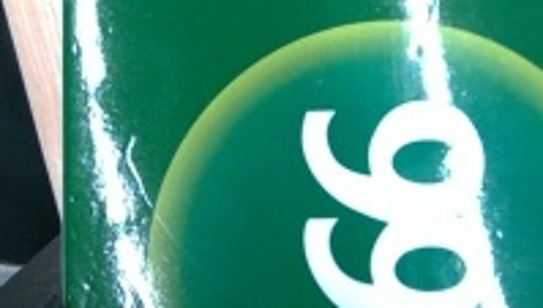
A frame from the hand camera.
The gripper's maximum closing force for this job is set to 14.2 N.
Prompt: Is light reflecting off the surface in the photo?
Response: Yes, bright white glare can be seen on it.

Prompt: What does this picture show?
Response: It is a close-up of a shiny green surface with a lighter-edged circle and bold white curved markings, with a dark area and a strip of light brown at the left.

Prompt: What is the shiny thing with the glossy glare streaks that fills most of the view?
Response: It looks like a glossy green package or box with a printed design.

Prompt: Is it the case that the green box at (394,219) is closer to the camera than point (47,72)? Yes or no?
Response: Yes

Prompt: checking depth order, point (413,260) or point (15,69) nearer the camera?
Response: Point (413,260)

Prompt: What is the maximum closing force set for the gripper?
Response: 14.2 N

